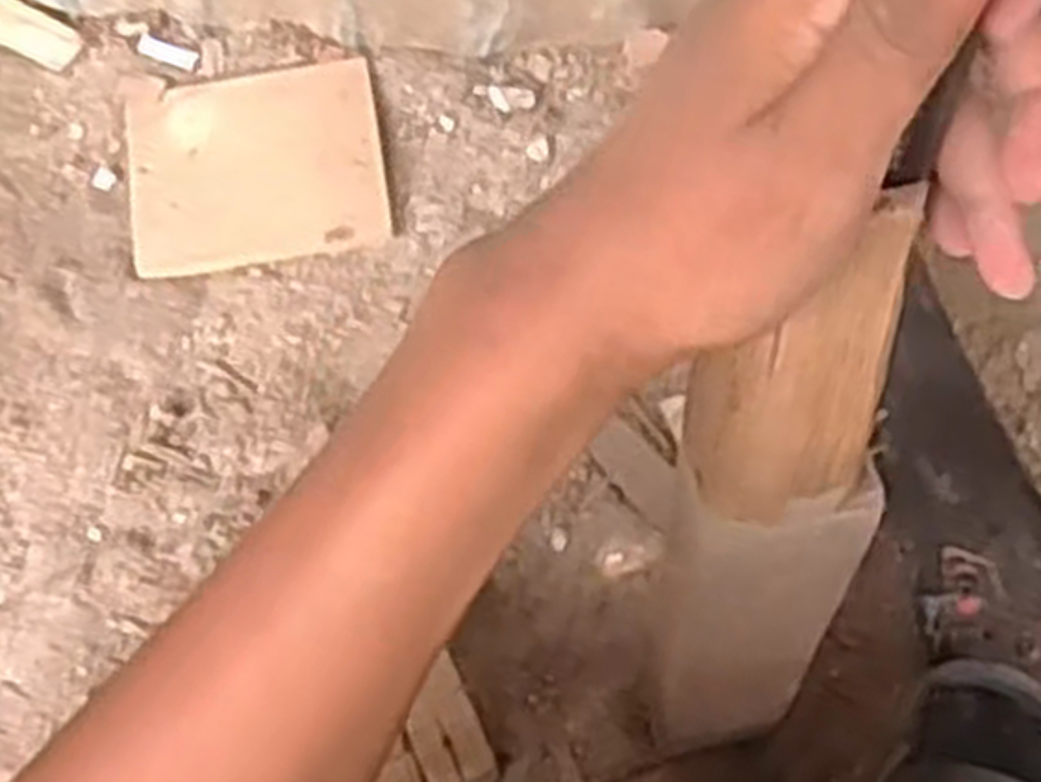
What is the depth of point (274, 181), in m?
0.816
